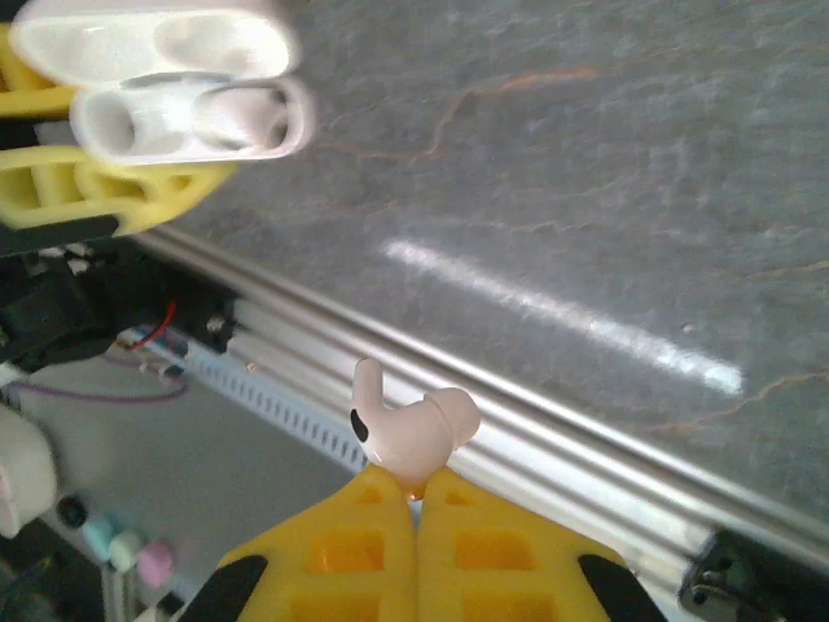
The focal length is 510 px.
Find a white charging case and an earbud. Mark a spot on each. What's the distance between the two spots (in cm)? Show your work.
White charging case: at (145, 61), depth ≈ 11.8 cm
Earbud: at (412, 439), depth ≈ 8.9 cm
Gap in the image plane ≈ 10.3 cm
Depth gap = 11.8 - 8.9 = 2.9 cm
Total distance = √(gap in the image plane² + depth gap²) = √(10.3² + 2.9²) = 10.7 cm
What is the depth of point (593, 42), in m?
0.27
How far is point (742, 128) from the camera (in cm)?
24.8
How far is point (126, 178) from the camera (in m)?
0.14
